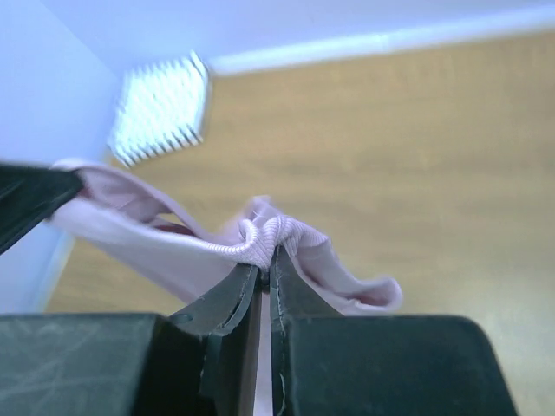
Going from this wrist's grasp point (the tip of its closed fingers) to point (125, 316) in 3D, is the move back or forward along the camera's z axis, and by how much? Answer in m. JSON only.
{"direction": "back", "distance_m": 0.115}

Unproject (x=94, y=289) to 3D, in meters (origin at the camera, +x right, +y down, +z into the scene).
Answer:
(-0.323, 0.139, 0.597)

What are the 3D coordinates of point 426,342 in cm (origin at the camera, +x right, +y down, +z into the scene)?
(1.4, 1.2, 3.2)

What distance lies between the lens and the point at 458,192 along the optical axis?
44.6 cm

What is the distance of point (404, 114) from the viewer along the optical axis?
52.4cm

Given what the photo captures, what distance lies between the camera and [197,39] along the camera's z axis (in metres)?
0.68

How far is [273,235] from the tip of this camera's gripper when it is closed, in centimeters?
1.7

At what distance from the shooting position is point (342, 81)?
23.53 inches

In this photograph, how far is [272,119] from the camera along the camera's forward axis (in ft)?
2.04

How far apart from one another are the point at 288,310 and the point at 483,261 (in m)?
0.40

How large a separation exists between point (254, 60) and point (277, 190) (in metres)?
0.31

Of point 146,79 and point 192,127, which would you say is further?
point 146,79

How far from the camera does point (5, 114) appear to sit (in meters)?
0.62

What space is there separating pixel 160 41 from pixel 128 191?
1.921ft

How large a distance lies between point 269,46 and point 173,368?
2.339 feet

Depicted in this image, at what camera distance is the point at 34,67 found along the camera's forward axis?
2.175 feet

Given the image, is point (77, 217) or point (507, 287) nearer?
point (77, 217)

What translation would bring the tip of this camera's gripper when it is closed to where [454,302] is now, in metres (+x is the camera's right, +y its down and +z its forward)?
(0.209, 0.087, 0.246)

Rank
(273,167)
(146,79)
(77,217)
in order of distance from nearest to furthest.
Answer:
(77,217)
(273,167)
(146,79)

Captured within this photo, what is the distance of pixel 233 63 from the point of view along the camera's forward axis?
71.4 centimetres

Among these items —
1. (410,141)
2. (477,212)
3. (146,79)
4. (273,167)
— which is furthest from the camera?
(146,79)

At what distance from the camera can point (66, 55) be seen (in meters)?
0.72

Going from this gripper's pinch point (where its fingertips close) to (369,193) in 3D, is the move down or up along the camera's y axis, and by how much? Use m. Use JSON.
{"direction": "up", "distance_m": 0.043}

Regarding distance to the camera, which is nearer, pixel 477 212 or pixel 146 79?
pixel 477 212

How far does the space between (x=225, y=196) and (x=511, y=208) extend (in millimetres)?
412

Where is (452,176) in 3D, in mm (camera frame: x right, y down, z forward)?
(233, -46, 458)

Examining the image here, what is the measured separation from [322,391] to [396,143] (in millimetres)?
522
